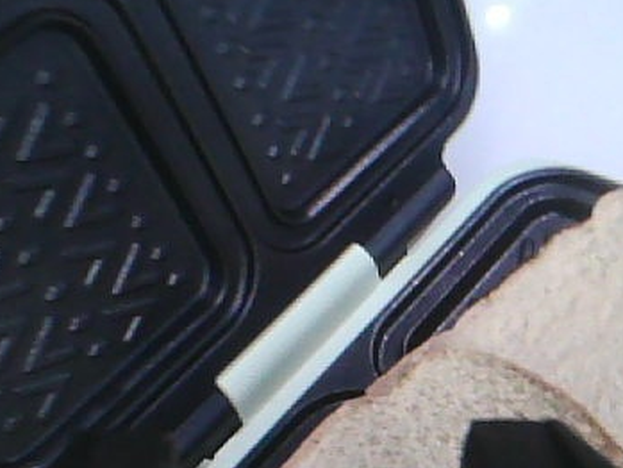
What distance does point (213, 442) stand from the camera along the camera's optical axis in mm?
296

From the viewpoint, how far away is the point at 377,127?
1.053 ft

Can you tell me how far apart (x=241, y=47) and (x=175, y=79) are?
0.026m

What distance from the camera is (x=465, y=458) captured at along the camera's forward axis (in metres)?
0.106

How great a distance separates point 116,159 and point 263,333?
0.085m

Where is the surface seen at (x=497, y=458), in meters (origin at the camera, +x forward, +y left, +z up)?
(0.099, -0.021, -0.025)

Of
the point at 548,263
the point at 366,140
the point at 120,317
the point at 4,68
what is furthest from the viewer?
the point at 366,140

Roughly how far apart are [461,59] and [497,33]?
19.9 cm

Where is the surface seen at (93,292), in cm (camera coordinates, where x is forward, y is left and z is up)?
(26.0, 6.5, -1.7)

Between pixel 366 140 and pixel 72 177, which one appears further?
pixel 366 140

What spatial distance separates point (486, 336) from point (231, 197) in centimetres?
9.4

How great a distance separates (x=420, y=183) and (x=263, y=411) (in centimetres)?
10.5

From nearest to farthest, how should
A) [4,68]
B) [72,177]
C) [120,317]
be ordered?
1. [4,68]
2. [72,177]
3. [120,317]

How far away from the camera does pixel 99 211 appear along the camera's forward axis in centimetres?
25.4

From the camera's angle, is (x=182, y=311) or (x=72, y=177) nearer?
(x=72, y=177)

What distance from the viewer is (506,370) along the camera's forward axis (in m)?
0.255

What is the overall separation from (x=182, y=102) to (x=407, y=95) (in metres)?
0.099

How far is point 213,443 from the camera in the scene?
0.296 m

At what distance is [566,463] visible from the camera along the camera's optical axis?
0.321 ft

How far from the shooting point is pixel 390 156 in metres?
0.325

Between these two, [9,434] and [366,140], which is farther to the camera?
[366,140]

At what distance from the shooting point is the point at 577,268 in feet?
0.961

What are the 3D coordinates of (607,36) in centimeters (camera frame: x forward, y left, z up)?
(49.6, -16.5, 11.0)
